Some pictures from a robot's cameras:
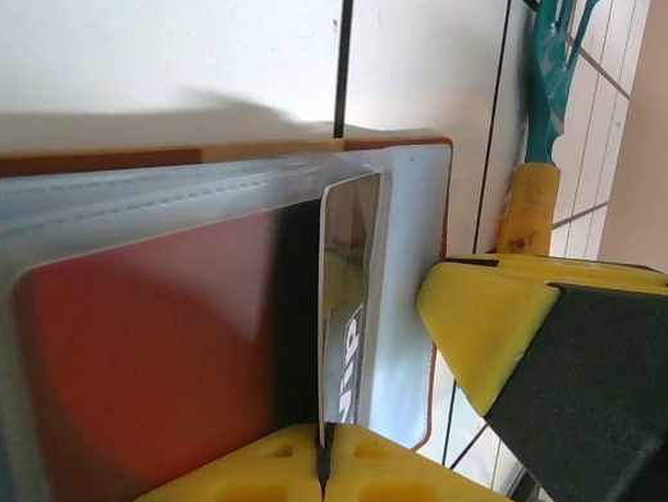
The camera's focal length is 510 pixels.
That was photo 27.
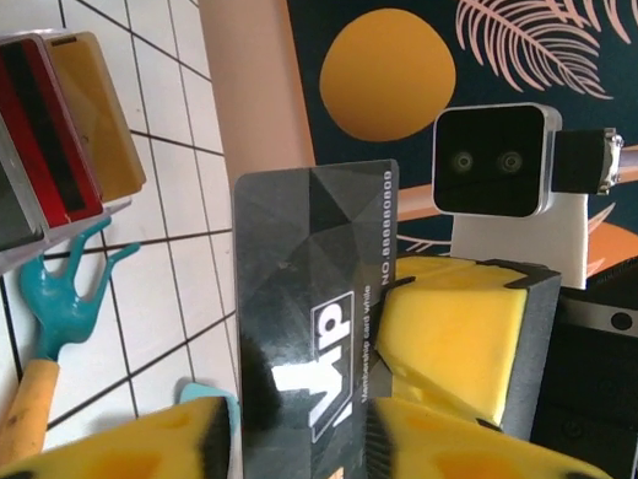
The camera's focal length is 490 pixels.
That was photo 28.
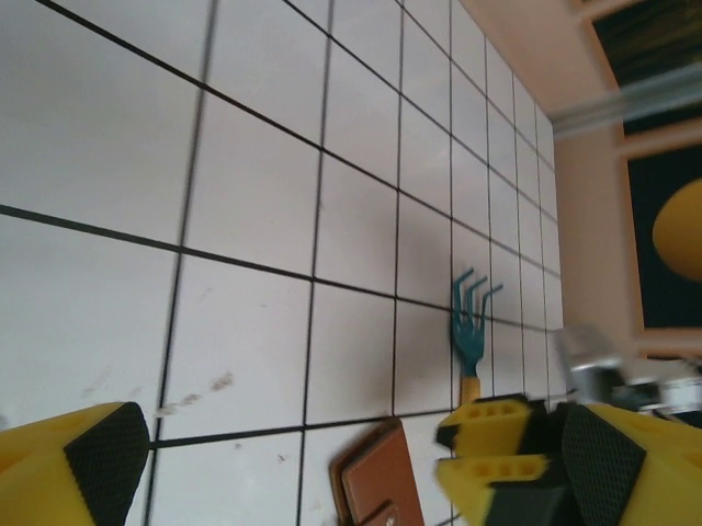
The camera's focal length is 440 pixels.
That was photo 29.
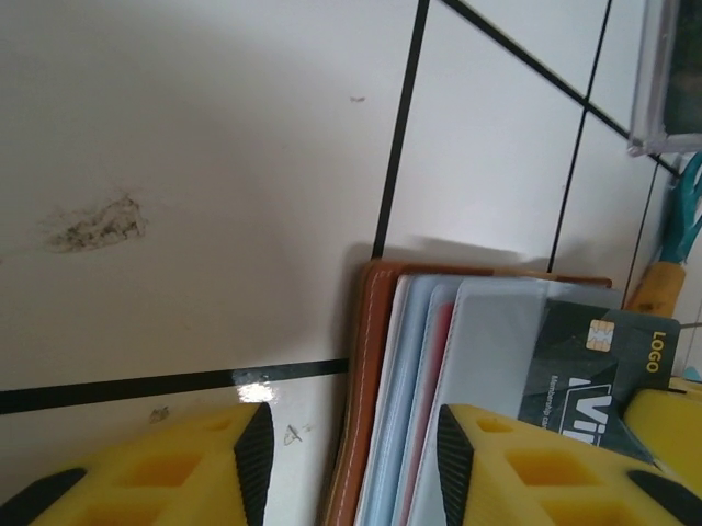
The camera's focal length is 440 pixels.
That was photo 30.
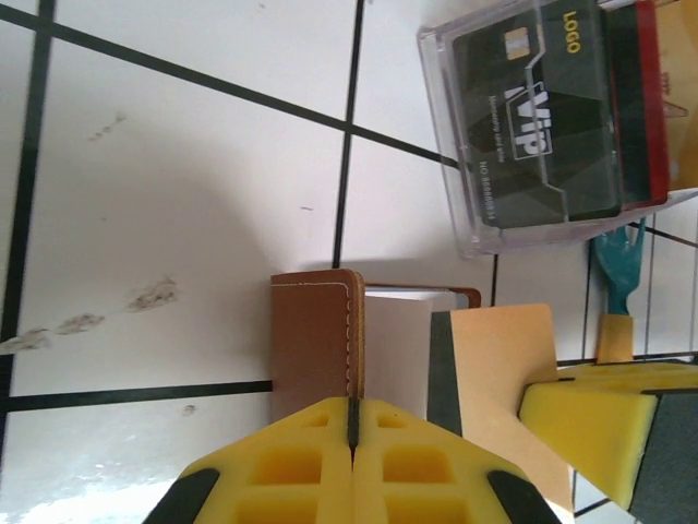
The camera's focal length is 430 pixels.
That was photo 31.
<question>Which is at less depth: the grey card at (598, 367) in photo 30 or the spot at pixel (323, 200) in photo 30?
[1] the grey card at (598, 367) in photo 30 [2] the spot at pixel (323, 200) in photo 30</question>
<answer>2</answer>
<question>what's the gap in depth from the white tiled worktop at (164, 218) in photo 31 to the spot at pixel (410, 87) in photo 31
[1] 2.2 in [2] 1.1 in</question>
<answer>1</answer>
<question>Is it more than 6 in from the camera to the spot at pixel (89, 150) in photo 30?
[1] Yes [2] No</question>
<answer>2</answer>
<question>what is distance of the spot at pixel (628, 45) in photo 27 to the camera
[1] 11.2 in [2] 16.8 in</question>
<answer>2</answer>
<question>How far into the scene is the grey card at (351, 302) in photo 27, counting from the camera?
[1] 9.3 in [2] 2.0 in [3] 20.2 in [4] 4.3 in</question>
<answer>4</answer>
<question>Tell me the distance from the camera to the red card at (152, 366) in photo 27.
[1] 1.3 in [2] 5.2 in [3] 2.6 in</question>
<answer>3</answer>
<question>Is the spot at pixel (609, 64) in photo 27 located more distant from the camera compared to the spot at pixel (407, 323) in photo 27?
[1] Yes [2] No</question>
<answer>1</answer>
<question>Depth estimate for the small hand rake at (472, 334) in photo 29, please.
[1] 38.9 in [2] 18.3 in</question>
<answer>2</answer>
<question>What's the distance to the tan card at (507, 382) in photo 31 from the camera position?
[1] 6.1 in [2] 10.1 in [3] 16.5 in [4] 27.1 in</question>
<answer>1</answer>
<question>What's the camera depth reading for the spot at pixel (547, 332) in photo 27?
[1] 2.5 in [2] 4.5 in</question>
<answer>2</answer>
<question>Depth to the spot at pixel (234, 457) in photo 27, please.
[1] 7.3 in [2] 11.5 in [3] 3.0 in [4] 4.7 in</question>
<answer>3</answer>
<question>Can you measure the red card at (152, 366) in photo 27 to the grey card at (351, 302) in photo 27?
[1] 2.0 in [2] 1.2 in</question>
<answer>1</answer>
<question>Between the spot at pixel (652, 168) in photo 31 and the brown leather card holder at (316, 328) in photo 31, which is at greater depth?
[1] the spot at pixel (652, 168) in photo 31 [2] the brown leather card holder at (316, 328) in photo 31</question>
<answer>1</answer>
